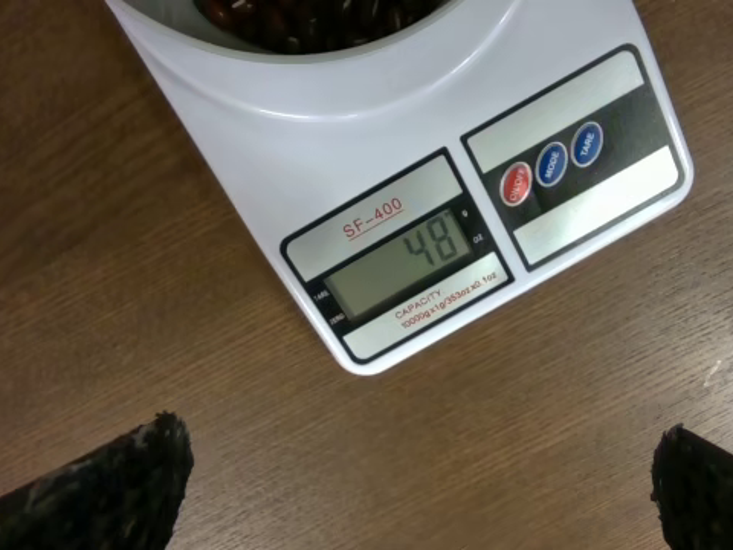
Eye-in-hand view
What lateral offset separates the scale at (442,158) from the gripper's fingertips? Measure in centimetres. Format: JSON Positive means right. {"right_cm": 0.4}
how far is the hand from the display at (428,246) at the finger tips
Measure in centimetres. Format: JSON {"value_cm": 9.5}
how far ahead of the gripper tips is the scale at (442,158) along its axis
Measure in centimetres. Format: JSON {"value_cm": 10.1}
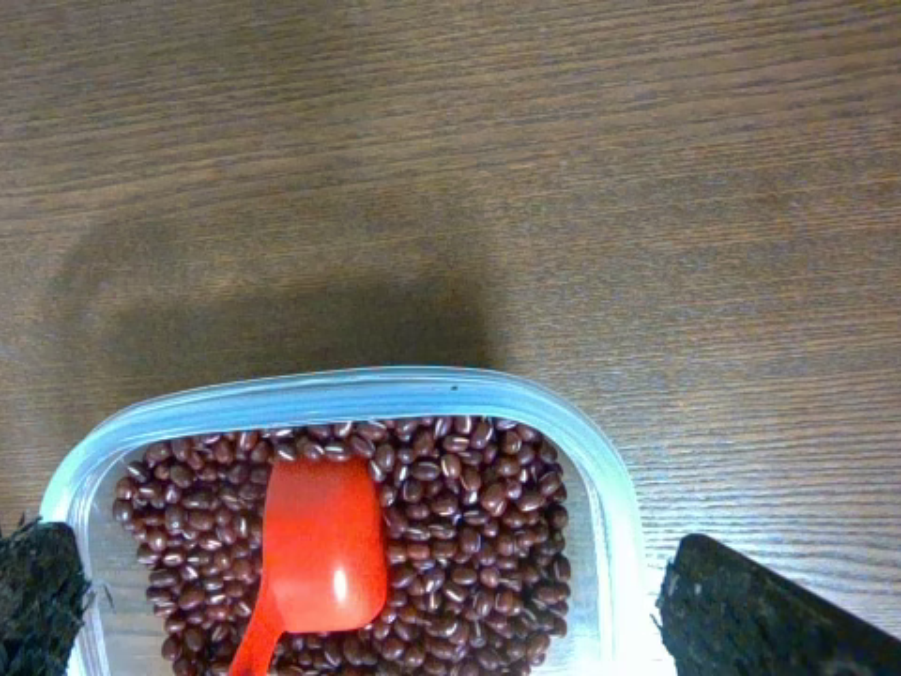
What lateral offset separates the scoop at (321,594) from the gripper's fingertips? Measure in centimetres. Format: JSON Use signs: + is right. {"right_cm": -1.7}
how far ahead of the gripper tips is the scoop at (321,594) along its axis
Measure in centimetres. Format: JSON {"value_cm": 5.2}
